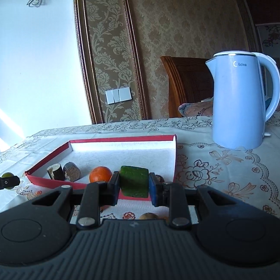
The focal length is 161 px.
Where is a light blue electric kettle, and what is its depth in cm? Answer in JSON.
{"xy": [239, 101], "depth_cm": 30.2}
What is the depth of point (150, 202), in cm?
23.2
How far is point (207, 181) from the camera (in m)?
0.253
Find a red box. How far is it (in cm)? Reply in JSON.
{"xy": [37, 180], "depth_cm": 29.3}
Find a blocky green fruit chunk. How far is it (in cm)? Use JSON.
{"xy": [134, 183], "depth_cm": 13.1}
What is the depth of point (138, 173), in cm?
13.5
